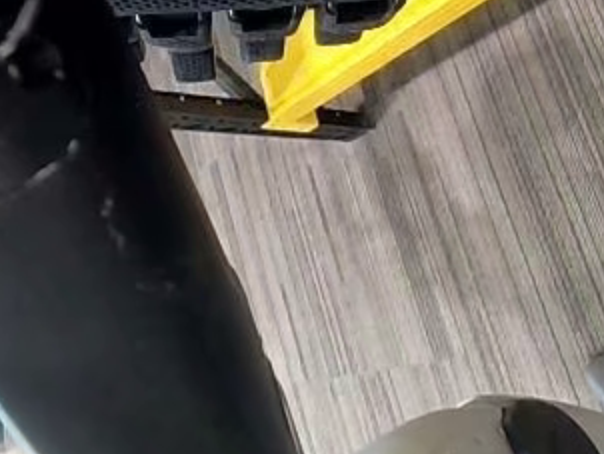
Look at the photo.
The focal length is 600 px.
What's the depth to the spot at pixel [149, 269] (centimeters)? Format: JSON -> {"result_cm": 7.4}
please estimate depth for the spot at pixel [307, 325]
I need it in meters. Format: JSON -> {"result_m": 1.056}
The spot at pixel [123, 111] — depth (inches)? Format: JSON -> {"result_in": 2.7}
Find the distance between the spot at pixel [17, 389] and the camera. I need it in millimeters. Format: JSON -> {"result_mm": 76}
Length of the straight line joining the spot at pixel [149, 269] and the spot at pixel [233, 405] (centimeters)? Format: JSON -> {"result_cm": 2.6}
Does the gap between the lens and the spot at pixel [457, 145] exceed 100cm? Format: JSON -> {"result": false}
